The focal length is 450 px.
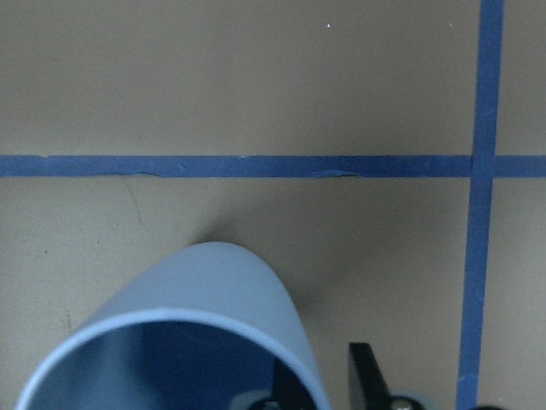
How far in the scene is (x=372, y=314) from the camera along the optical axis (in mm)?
208

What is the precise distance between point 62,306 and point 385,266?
152 mm

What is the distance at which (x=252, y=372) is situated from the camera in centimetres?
21.2

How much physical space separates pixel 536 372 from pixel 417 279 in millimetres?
75

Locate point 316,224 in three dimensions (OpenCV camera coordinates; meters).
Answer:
(0.020, 0.009, 0.202)

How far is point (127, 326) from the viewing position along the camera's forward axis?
18.6cm

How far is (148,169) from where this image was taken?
0.202 m

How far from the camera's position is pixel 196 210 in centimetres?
20.4

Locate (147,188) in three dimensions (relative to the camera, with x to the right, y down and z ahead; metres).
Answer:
(-0.056, -0.007, 0.204)

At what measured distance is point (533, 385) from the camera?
0.687 feet

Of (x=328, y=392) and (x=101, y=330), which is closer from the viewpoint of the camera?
(x=101, y=330)

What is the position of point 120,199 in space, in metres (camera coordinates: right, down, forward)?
(-0.068, -0.003, 0.205)

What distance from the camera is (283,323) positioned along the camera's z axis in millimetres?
140

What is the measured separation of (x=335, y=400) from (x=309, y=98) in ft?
0.469

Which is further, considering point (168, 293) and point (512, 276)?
point (512, 276)

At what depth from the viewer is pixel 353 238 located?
7.95 inches

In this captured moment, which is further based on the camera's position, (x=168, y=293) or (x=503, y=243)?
(x=503, y=243)

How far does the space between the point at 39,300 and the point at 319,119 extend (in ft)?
0.509

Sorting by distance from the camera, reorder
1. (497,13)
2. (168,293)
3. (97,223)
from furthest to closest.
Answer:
(97,223) → (497,13) → (168,293)

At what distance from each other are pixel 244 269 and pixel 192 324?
59 millimetres

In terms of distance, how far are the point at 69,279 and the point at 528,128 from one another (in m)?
0.217

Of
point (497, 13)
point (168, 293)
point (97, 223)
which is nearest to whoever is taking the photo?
point (168, 293)

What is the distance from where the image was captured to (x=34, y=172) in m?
0.205
